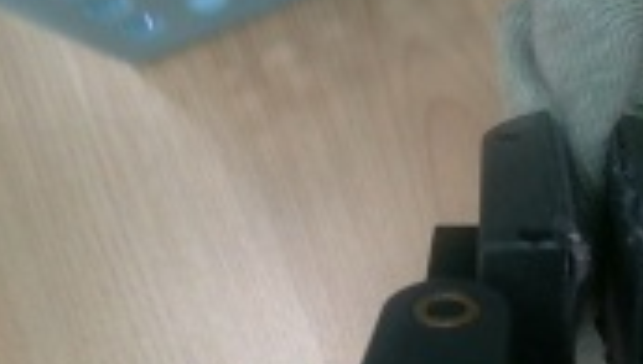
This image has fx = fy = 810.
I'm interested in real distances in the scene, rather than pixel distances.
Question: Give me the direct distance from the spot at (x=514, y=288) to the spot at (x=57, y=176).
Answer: 0.145 meters

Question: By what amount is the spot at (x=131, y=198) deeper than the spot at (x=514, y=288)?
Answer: 0.118 meters

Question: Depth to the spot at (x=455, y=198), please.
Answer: 0.179 meters

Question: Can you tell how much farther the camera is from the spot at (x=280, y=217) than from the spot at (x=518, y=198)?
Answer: 0.102 meters

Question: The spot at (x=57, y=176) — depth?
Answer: 0.200 meters

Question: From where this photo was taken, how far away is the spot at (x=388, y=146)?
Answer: 0.184 meters

